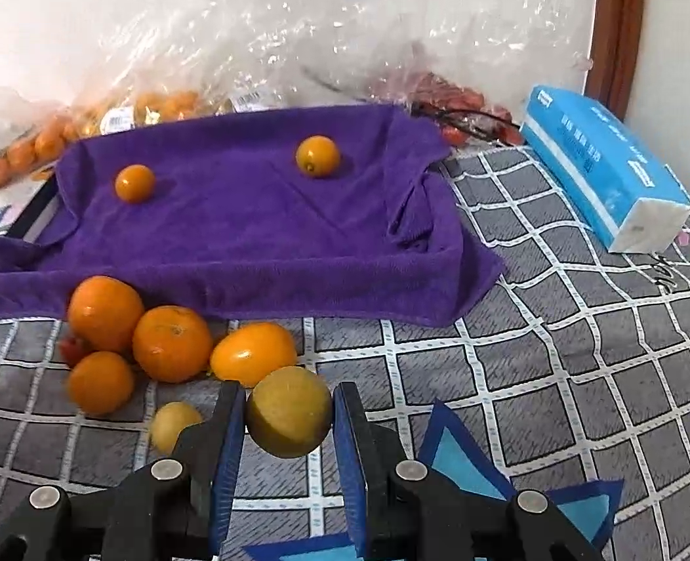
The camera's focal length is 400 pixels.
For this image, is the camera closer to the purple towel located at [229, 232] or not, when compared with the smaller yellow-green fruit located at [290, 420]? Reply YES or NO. NO
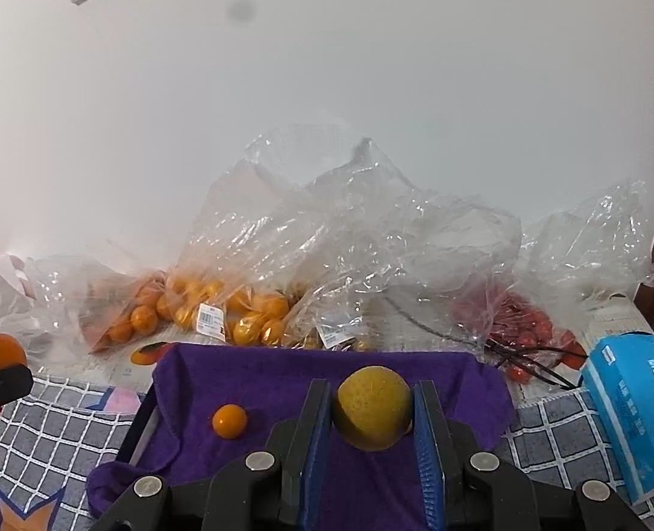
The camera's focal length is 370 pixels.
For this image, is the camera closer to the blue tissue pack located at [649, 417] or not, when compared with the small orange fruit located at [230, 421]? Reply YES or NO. YES
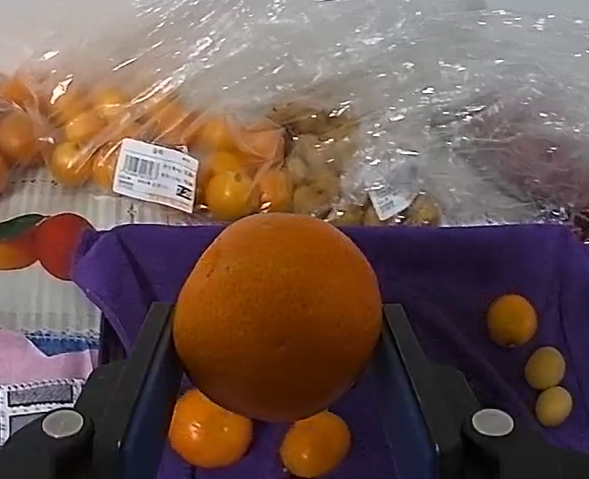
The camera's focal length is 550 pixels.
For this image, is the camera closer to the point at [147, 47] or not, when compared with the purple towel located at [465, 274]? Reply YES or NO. YES
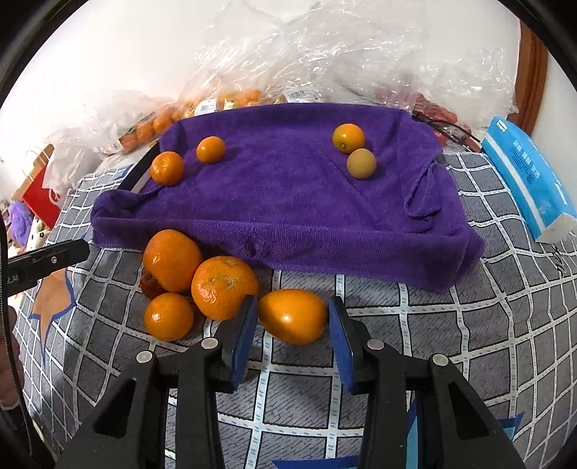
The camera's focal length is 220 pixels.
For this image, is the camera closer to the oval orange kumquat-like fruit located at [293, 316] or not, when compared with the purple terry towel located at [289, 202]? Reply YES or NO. YES
